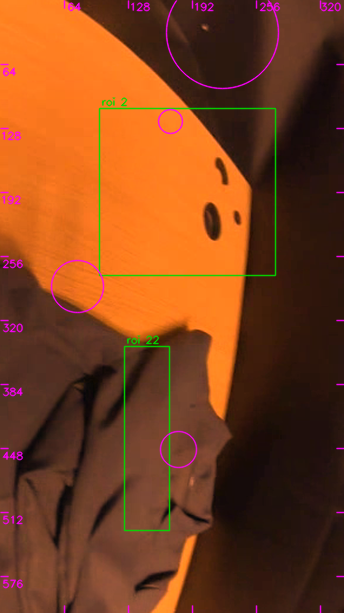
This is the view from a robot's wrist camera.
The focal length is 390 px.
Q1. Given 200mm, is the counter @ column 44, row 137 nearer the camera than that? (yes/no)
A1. no

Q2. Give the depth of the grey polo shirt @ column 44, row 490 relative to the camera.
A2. 263mm

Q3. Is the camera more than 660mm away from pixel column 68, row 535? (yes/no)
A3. no

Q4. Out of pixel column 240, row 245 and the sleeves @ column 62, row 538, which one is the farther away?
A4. pixel column 240, row 245

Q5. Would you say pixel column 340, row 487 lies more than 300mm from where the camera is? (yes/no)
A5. yes

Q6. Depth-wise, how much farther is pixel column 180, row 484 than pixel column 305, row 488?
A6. 66mm

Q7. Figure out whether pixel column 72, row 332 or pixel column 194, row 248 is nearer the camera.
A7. pixel column 72, row 332

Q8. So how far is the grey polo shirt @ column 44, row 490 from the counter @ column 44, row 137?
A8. 307mm

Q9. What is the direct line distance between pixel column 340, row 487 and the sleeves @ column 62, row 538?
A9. 377mm

